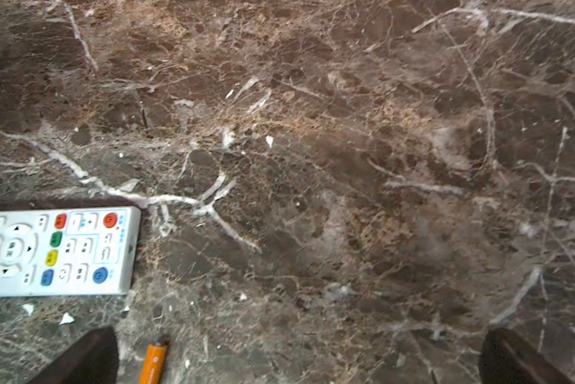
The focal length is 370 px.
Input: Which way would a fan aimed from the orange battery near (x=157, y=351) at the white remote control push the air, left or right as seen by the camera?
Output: left
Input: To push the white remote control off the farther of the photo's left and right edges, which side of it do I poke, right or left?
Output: left
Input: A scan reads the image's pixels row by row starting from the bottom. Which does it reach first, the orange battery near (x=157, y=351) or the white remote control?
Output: the orange battery
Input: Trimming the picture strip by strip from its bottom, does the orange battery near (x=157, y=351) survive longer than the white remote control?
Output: no
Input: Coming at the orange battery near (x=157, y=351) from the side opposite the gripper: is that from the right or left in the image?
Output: left
